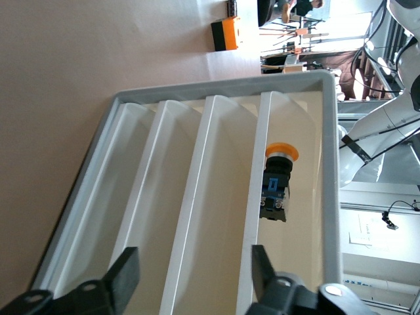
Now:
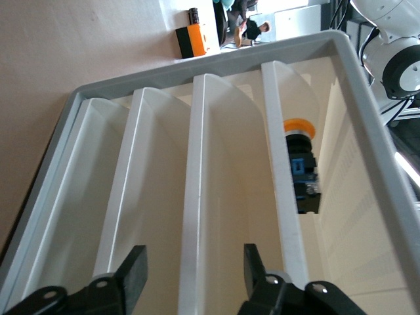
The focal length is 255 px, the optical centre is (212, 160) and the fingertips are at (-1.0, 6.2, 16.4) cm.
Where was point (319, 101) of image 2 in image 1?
[315, 123]
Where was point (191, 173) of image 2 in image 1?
[191, 178]
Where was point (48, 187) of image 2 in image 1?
[88, 179]
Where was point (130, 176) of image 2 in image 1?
[148, 173]
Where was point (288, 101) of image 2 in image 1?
[282, 124]
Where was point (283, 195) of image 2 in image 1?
[251, 208]
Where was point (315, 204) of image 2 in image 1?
[281, 215]
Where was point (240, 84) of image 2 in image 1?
[245, 103]
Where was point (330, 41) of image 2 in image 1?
[320, 80]
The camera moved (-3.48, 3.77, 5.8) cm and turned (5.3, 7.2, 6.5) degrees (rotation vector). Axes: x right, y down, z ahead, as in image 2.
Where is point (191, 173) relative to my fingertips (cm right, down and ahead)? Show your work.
Same point in image 1: (191, 178)
Lens distortion: small
With the camera's turn undone = (191, 178) rotated by (-5.3, -7.2, -6.5) degrees = (161, 207)
Parallax in y = 207 − 173 = 34 px
Pixels from centre = 207 − 160 = 47 px
Depth = (focal length × move down − pixels from centre × move ahead) / parallax = (255 × 3.77 − 47 × 5.8) / 34 = (961.35 − 272.6) / 34 = 688.75 / 34 = 20.3 cm
Right of the camera = (x − centre x) × depth / focal length = (191 − 212) × 20.3 / 255 = -1.7 cm
Down from the camera = (y − centre y) × depth / focal length = (173 − 160) × 20.3 / 255 = 1.0 cm
Offset = (right, down, depth) − fingertips = (-1.7, 1.0, 20.3) − (-1.0, 6.2, 16.4) = (-0.7, -5.2, 3.9) cm
Between the fingers? no
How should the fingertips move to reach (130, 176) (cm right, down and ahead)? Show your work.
Same point in image 1: (148, 173)
Lens distortion: small
With the camera's turn undone = (148, 173) rotated by (-5.3, -7.2, -6.5) degrees = (115, 207)
Parallax in y = 207 − 176 = 31 px
Pixels from centre = 207 − 160 = 47 px
Depth = (focal length × move down − pixels from centre × move ahead) / parallax = (255 × 3.77 − 47 × 5.8) / 31 = (961.35 − 272.6) / 31 = 688.75 / 31 = 22.2 cm
Right of the camera = (x − centre x) × depth / focal length = (130 − 212) × 22.2 / 255 = -7.1 cm
Down from the camera = (y − centre y) × depth / focal length = (176 − 160) × 22.2 / 255 = 1.4 cm
Offset = (right, down, depth) − fingertips = (-7.1, 1.4, 22.2) − (-1.0, 6.2, 16.4) = (-6.1, -4.8, 5.8) cm
Between the fingers? no
